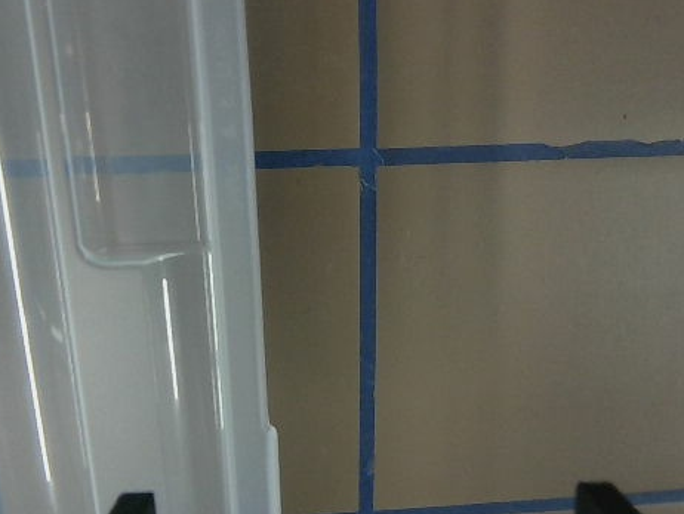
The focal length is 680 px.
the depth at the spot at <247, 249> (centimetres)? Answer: I'd say 21 cm.
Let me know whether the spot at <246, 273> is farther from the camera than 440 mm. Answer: no
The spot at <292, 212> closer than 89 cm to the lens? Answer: yes
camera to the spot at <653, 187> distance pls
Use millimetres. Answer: Approximately 416 mm.
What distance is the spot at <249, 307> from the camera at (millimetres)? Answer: About 209 mm from the camera.
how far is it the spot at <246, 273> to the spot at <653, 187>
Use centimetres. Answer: Close to 30 cm.
